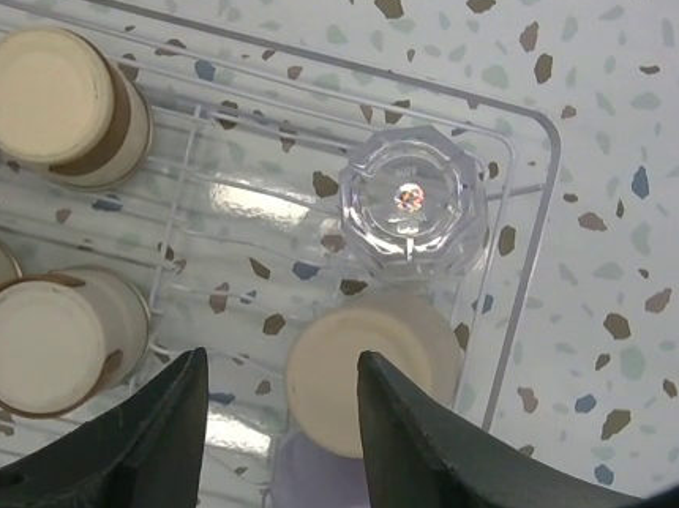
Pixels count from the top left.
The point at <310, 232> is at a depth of 41.1 cm.
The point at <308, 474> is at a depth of 31.6 cm.
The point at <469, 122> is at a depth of 43.0 cm.
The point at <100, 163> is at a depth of 31.5 cm.
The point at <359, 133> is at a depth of 41.9 cm.
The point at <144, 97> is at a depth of 40.0 cm.
